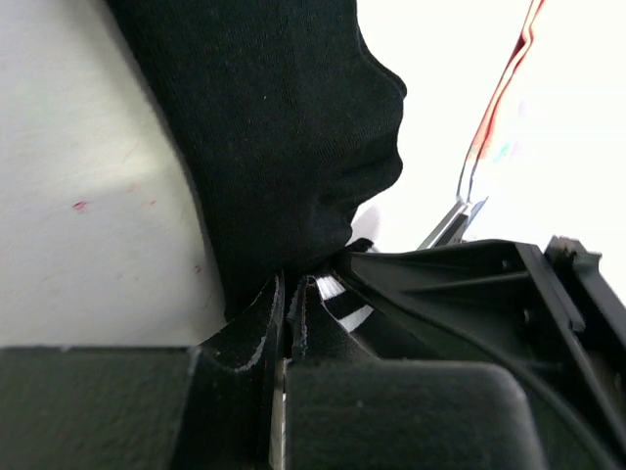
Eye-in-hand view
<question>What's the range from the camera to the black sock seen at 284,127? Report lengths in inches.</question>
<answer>The black sock seen at 284,127 has a depth from the camera of 4.6 inches.</answer>
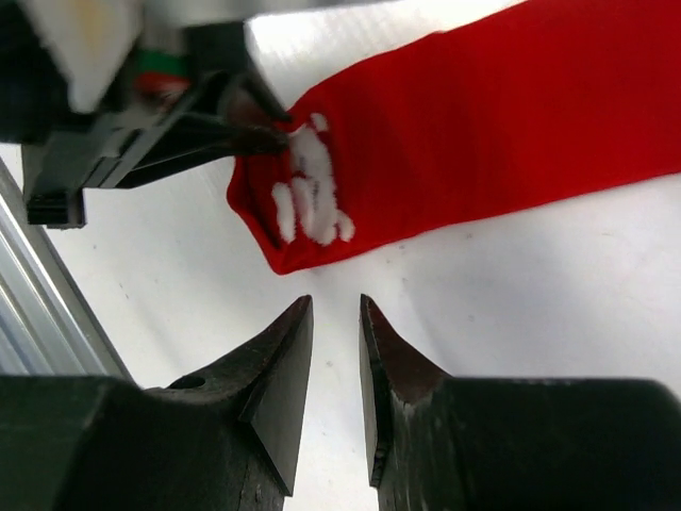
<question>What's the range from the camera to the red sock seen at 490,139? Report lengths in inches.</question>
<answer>The red sock seen at 490,139 has a depth from the camera of 7.0 inches.</answer>
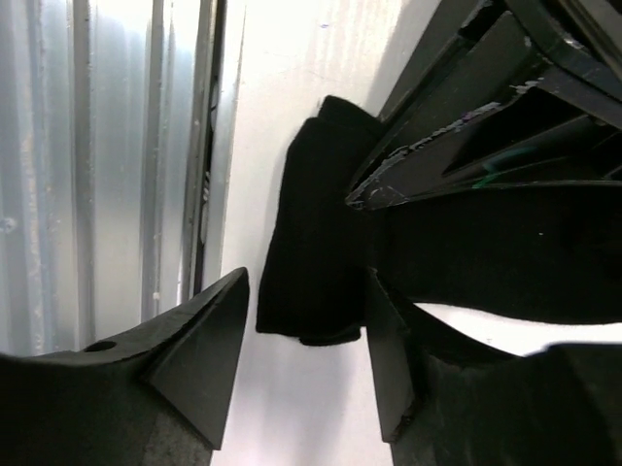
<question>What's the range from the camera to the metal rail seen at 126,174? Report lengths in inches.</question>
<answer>The metal rail seen at 126,174 has a depth from the camera of 6.4 inches.</answer>
